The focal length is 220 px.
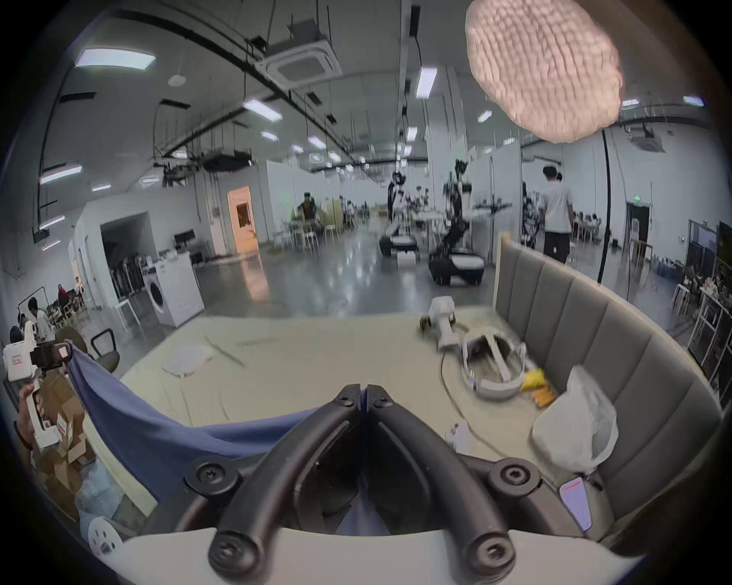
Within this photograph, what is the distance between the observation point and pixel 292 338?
0.979m

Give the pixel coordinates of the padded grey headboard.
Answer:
(594,336)

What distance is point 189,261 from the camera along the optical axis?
2.234 meters

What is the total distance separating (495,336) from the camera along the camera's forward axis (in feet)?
2.265

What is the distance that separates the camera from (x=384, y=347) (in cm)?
86.6

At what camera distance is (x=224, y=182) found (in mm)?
5960

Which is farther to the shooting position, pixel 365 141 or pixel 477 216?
pixel 365 141

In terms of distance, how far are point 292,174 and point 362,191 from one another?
98.82 inches

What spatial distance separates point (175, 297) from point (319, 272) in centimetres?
227.7

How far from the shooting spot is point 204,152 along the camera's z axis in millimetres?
4904

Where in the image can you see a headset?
(492, 365)

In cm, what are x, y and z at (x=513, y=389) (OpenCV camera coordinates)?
(44.4, 29.1, 51.1)

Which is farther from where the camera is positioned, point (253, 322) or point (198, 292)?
point (198, 292)

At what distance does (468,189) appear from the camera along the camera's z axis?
2.050 metres

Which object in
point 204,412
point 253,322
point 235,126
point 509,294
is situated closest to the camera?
point 204,412

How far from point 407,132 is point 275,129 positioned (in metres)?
4.351

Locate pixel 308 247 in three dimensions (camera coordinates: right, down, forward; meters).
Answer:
(-1.575, -1.249, 5.722)

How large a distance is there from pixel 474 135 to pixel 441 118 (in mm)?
1892

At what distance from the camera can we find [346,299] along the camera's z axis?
2.520 m
